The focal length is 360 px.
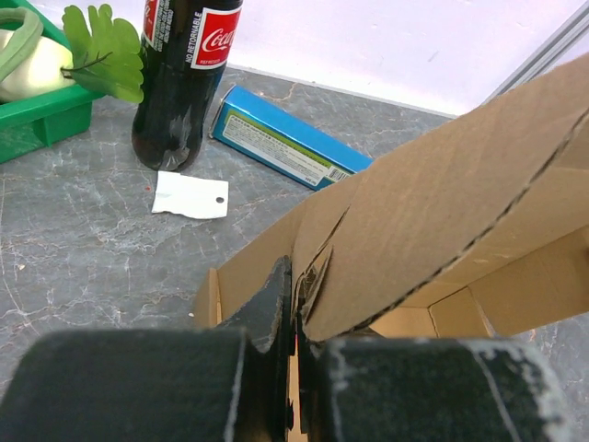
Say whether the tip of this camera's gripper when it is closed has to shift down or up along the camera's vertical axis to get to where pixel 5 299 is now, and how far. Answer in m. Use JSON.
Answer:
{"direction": "down", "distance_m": 0.033}

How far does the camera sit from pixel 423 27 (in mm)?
555

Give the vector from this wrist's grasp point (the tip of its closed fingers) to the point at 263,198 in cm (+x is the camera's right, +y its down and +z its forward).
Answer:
(-3.7, -4.5, 23.9)

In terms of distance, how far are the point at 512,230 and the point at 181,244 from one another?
262mm

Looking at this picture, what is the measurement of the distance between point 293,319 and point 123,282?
0.781 ft

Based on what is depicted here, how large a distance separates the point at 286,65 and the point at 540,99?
53.2cm

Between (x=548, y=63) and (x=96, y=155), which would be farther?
(x=548, y=63)

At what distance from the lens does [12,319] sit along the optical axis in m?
0.239

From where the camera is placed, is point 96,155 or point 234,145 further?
point 234,145

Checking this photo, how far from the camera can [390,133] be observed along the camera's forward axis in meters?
0.575

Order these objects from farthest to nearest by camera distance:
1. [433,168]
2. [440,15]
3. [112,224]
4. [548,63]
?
[548,63] > [440,15] > [112,224] > [433,168]

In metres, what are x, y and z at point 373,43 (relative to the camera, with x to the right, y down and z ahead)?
(0.113, -0.277, 0.557)

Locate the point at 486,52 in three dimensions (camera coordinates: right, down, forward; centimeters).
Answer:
(32.8, -29.9, 62.9)

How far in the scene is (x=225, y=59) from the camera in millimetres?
276

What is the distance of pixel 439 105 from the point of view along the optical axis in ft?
2.312

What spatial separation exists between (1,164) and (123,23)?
0.545ft

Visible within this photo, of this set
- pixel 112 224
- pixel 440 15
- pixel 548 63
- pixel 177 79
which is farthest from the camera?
pixel 548 63

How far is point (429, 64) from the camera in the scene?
2.042 feet

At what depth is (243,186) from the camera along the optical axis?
386 mm

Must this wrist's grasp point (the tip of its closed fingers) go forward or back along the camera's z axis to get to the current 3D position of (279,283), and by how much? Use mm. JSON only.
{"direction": "back", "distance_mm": 35}

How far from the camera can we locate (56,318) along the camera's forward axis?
25.0 cm

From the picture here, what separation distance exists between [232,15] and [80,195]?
193 millimetres

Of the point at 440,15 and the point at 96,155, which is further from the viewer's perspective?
the point at 440,15

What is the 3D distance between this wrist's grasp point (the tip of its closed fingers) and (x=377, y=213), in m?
0.066

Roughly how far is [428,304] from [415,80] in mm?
437

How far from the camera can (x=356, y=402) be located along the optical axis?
30 millimetres

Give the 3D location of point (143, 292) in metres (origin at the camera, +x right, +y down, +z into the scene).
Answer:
(-0.124, 0.056, 0.284)
